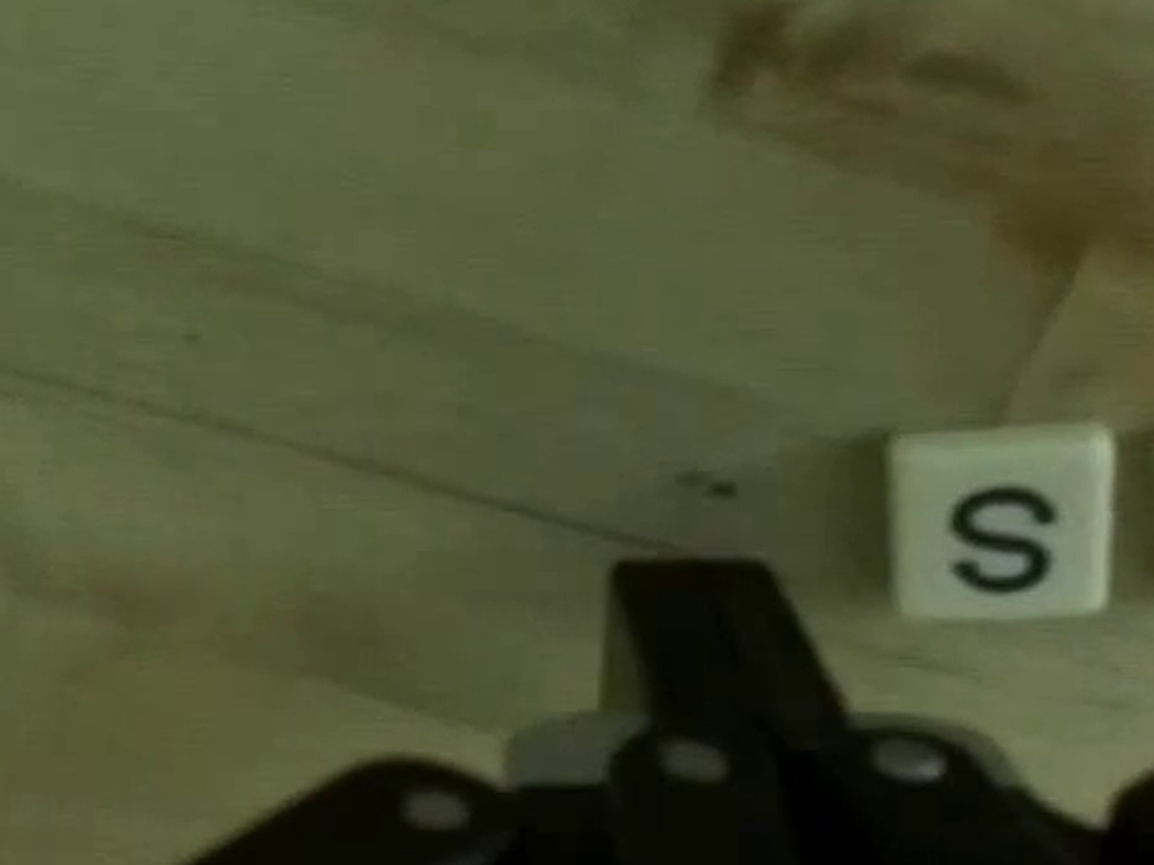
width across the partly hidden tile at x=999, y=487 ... 0.019 m.
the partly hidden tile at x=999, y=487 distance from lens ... 0.165 m.
